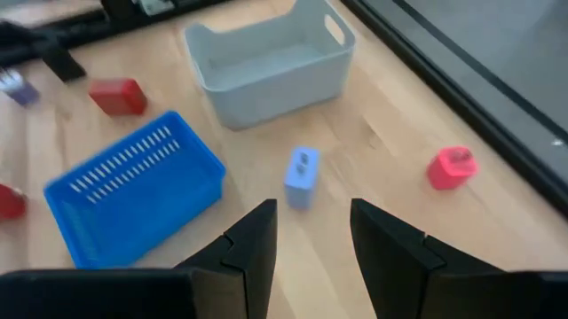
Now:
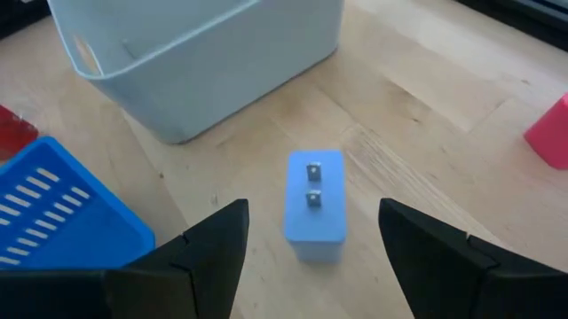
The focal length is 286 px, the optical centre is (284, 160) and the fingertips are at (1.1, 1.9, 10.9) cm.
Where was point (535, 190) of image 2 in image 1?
[422, 199]
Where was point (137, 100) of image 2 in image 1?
[226, 104]
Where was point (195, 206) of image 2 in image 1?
[238, 168]
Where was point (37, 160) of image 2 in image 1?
[165, 121]
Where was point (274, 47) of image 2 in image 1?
[301, 89]
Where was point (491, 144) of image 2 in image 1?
[408, 170]
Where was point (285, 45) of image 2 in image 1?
[307, 89]
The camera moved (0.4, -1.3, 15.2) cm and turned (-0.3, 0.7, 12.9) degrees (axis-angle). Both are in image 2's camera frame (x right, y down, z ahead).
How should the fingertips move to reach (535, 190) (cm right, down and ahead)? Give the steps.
Match in image 1: (422, 199)
Lens distortion: small
Without the rotation = (422, 199) rotated by (0.3, -0.7, -12.9) degrees = (423, 166)
Parallax in x = 423 - 535 = -112 px
Pixels from centre = 423 - 284 = 139 px
Depth = (focal length * move right - pixels from centre * move ahead) / parallax = (286 * 0.4 - 139 * 15.2) / (-112) = (114.4 - 2112.8) / (-112) = -1998.4 / (-112) = 17.8 cm
Right of the camera ≈ 15.8 cm
Down from the camera ≈ 1.9 cm
Offset = (right, down, depth) - fingertips = (15.8, 1.9, 17.8) - (1.1, 1.9, 10.9) = (14.7, 0.0, 6.9) cm
Is that point where the fingertips would close? no
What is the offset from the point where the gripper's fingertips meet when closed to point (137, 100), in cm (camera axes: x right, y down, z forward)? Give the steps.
Match in image 1: (226, 104)
Lens distortion: small
Without the rotation = (226, 104) rotated by (0.3, -0.7, -12.9) degrees = (211, 117)
Parallax in x = 211 - 137 = 74 px
Pixels from centre = 211 - 284 = -73 px
Depth = (focal length * move right - pixels from centre * move ahead) / parallax = (286 * 0.4 - (-73) * 15.2) / 74 = (114.4 - (-1109.6)) / 74 = 1224 / 74 = 16.5 cm
Right of the camera = (x - centre x) * depth / focal length = (137 - 284) * 16.5 / 286 = -8.5 cm
Down from the camera = (y - centre y) * depth / focal length = (100 - 160) * 16.5 / 286 = -3.5 cm
Offset = (right, down, depth) - fingertips = (-8.5, -3.5, 16.5) - (1.1, 1.9, 10.9) = (-9.6, -5.4, 5.6) cm
Is that point where the fingertips would close? no
